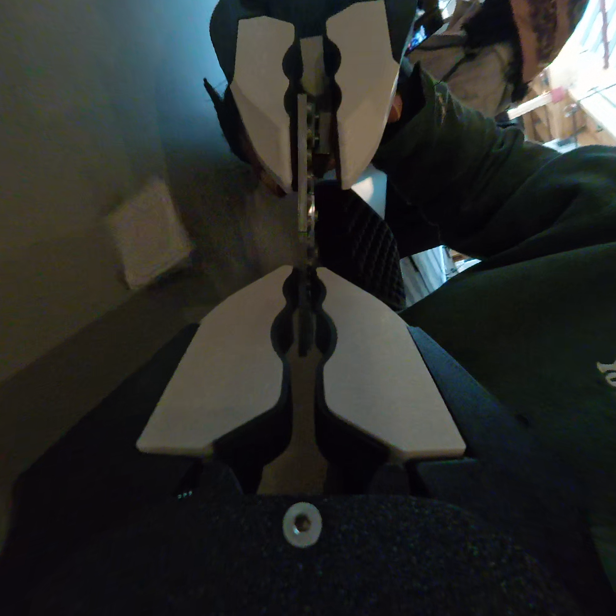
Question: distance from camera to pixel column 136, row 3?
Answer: 6.9 in

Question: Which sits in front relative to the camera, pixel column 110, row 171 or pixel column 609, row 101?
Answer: pixel column 110, row 171

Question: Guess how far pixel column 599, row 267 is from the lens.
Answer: 9.4 in

